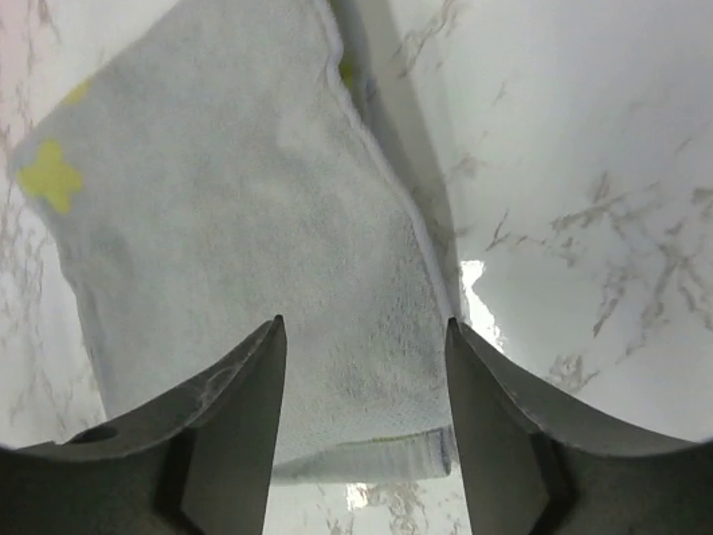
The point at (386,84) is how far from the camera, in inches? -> Approximately 8 inches
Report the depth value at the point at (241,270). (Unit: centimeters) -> Approximately 27 centimeters
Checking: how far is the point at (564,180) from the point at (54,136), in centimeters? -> Approximately 31 centimeters
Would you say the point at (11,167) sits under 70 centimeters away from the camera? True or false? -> True
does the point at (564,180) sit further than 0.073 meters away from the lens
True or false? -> True
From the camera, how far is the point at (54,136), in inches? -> Approximately 13 inches
